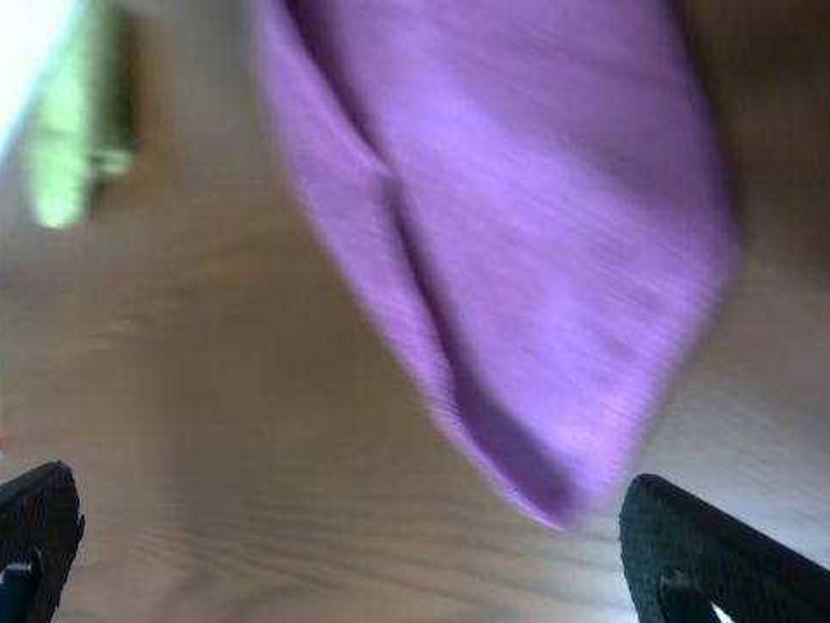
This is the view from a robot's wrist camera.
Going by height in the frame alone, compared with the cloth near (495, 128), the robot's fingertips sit lower.
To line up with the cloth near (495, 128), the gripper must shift right.
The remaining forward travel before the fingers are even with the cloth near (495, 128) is 13.5 cm.
